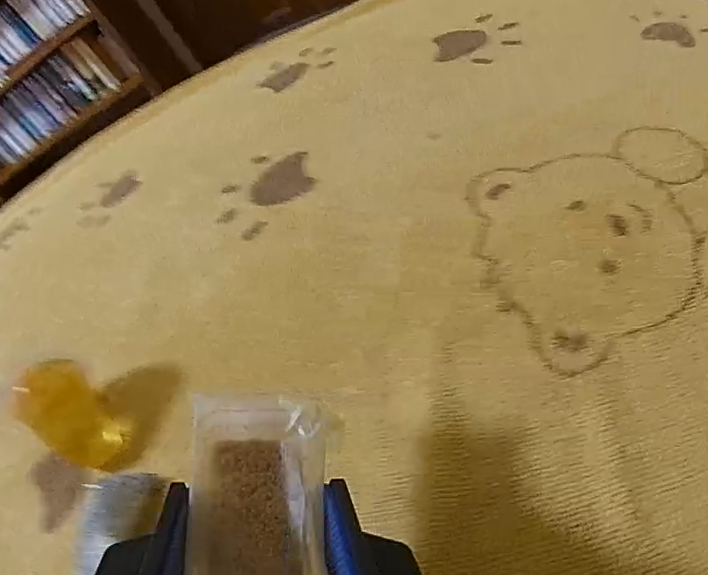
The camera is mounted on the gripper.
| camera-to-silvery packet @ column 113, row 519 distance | 15.6 cm |
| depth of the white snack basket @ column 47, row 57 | not in this picture |
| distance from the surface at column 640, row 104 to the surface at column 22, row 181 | 208.2 cm |
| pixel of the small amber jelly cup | column 78, row 418 |
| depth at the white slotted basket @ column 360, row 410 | not in this picture |
